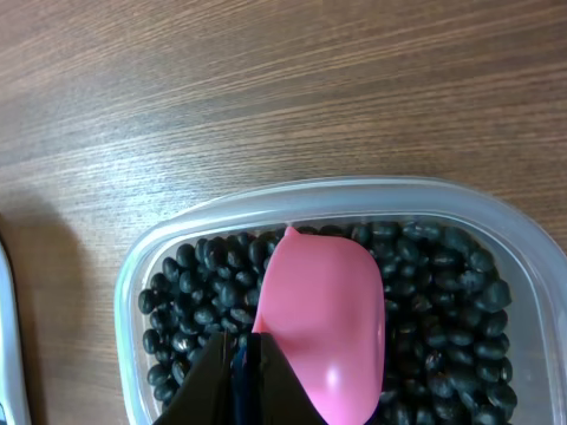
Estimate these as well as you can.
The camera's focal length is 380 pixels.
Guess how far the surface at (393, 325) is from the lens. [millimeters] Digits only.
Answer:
153
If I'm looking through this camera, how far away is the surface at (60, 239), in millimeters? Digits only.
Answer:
267
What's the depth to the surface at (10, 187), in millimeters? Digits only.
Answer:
285
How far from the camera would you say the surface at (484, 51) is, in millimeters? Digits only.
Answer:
174
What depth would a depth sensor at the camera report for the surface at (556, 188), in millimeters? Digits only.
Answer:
168
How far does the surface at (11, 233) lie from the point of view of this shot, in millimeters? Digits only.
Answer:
286
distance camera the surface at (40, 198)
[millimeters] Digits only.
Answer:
273
